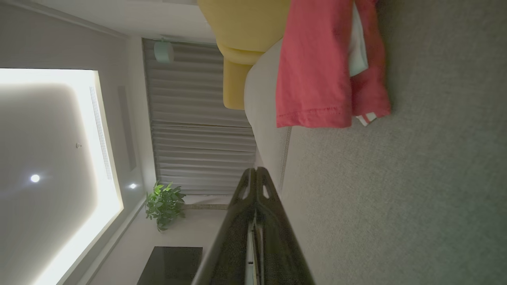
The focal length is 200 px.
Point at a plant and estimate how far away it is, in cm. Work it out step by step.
Location: (164, 200)
Edges: (164, 230), (165, 187)
Size in the image = √((165 − 164)² + (230 − 187)²) = 43 px
Real size ≈ 74.0 cm
Distance from the camera = focal length × real size ÷ size in the image = 200 × 74.0 ÷ 43 = 344.2 cm
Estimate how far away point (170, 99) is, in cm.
356.4
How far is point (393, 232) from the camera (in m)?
0.14
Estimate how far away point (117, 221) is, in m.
3.25
